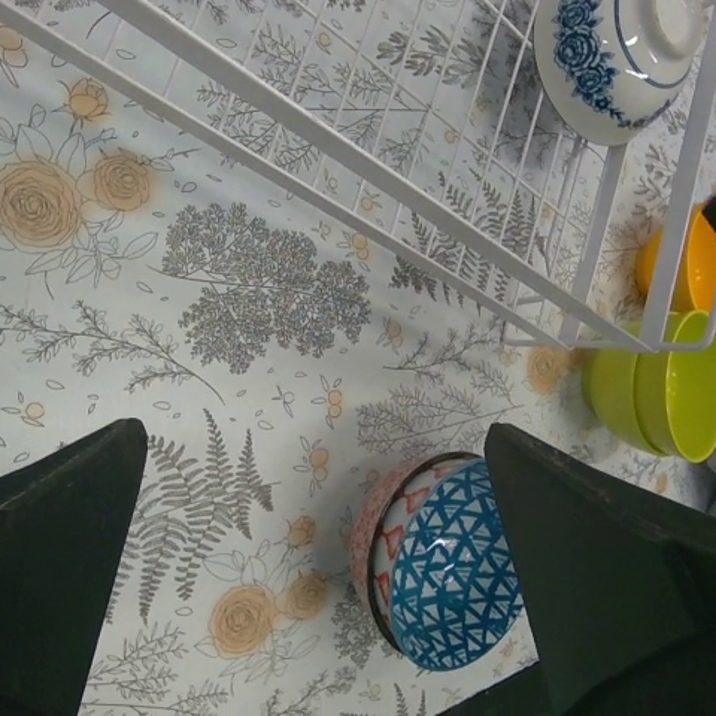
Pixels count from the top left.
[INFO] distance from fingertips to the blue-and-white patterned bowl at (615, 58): 13.0 inches
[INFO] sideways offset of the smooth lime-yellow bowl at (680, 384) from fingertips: 11.7 inches to the right
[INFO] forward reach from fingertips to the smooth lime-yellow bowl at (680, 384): 8.4 inches
